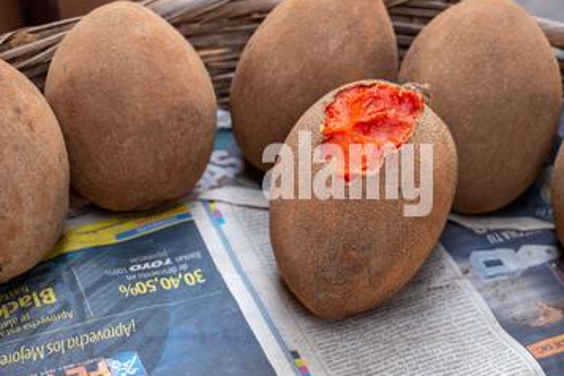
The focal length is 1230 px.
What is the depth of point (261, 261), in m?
0.77
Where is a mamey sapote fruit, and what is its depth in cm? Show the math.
Pixel: (359, 226)
Edges: (318, 315), (400, 87)
Apparent span = √((400 - 318)² + (315 - 87)²) = 242 px
True span ≈ 13.6 cm
Depth = focal length × true span / apparent span = 1230 × 13.6 / 242 = 69.1 cm
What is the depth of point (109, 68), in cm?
72.6
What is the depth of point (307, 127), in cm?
69.7
